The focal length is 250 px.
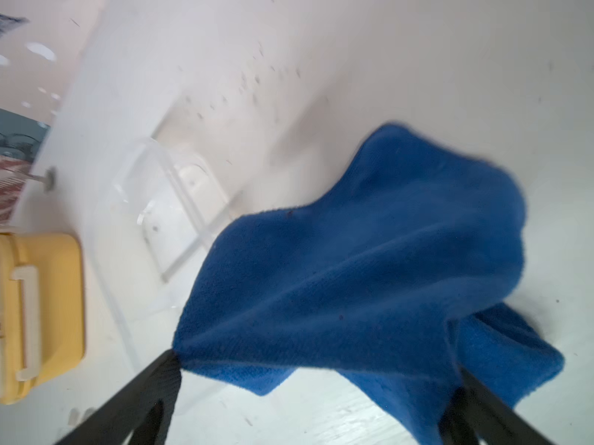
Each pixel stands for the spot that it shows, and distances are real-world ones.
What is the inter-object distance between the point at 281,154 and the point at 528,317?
0.639ft

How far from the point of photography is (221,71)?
0.24 meters

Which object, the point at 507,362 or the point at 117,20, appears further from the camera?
the point at 117,20

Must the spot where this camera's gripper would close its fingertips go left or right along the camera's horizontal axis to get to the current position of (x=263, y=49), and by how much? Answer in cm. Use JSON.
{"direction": "left", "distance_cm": 3.2}

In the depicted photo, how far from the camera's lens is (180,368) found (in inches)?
3.73

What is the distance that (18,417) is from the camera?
501 mm

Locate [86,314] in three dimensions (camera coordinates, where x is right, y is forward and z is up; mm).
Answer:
(-305, 368, -124)

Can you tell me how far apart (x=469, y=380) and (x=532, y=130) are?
5.50 inches

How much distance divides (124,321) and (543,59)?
454mm

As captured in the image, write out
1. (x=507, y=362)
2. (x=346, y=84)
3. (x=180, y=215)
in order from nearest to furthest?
(x=507, y=362), (x=346, y=84), (x=180, y=215)

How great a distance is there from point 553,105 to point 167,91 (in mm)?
323

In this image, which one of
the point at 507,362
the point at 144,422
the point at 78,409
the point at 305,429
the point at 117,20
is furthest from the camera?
the point at 78,409

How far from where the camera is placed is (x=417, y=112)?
6.48 inches

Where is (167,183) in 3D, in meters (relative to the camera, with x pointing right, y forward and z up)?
(-0.142, 0.278, 0.040)

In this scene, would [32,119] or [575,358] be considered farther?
[32,119]

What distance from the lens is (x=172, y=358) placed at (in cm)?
9.2

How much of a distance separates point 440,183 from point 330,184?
0.245 ft

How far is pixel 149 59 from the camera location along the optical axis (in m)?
0.28

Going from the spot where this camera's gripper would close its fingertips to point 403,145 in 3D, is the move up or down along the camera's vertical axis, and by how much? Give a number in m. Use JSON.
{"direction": "up", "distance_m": 0.098}

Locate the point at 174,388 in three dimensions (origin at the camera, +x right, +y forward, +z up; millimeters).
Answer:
(-45, 93, -57)

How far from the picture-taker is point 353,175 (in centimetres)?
18.3

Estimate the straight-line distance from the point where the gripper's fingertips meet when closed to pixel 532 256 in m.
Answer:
0.14

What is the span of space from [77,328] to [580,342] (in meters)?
0.52

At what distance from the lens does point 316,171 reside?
0.20m

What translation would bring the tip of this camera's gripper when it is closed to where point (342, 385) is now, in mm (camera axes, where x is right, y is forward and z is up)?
(34, 102, -70)

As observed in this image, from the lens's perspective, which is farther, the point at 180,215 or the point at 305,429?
the point at 180,215

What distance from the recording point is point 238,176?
0.23 m
